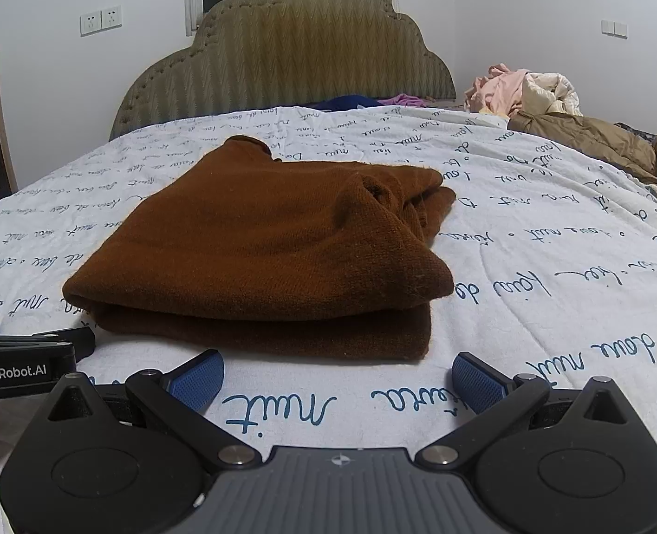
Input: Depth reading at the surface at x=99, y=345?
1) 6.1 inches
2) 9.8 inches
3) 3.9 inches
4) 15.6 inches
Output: 1) 6.1 inches
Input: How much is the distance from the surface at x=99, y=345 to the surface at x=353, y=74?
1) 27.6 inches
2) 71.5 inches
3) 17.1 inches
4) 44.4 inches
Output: 2) 71.5 inches
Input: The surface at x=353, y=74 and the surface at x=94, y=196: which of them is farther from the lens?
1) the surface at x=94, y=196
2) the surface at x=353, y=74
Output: 2) the surface at x=353, y=74
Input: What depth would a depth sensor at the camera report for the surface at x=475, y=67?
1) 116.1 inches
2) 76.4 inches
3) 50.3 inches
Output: 2) 76.4 inches
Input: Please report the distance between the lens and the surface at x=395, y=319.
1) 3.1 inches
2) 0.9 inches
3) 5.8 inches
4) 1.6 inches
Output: 3) 5.8 inches
